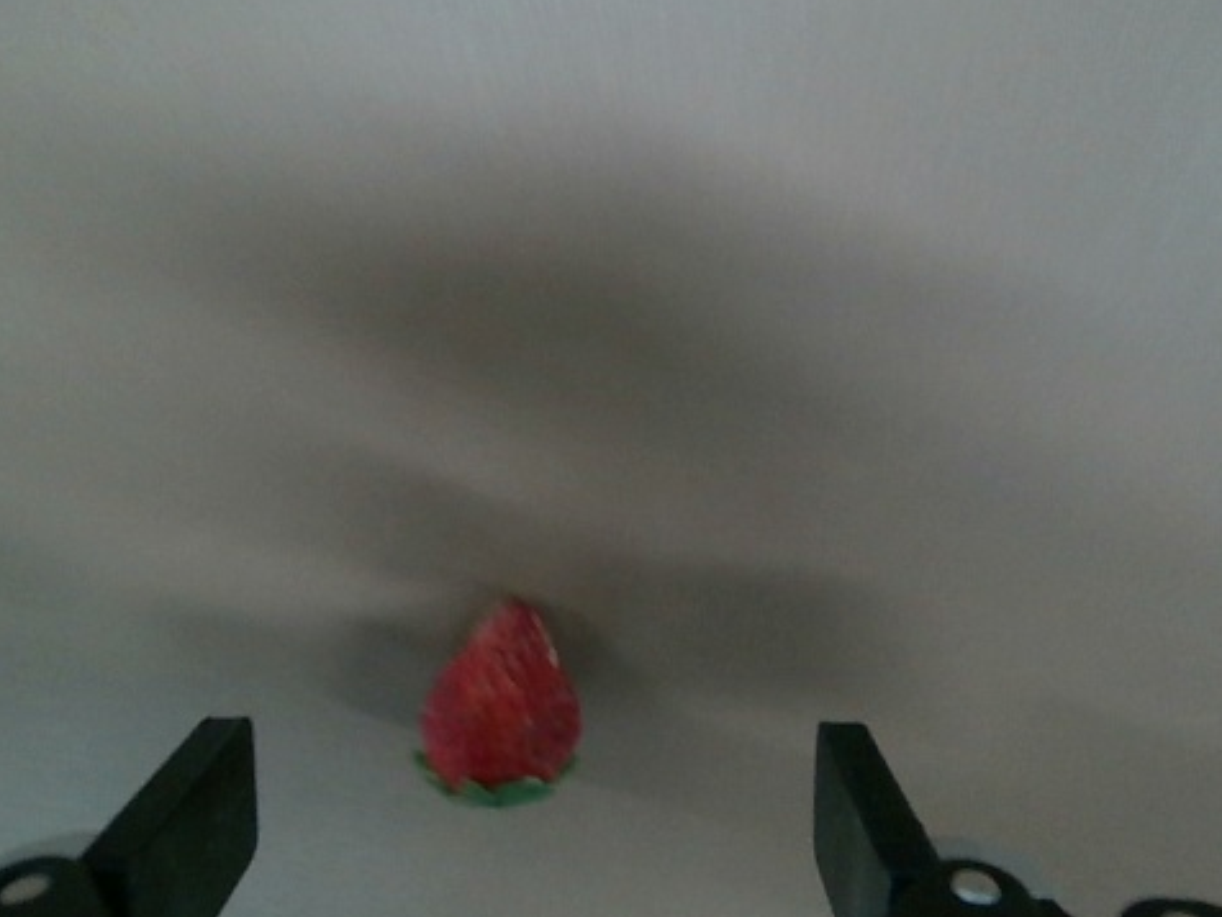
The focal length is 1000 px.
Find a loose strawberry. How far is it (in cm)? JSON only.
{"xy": [499, 705], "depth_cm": 18.3}
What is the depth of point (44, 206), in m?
0.17
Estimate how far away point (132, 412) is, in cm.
18.2
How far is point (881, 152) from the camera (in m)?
0.17
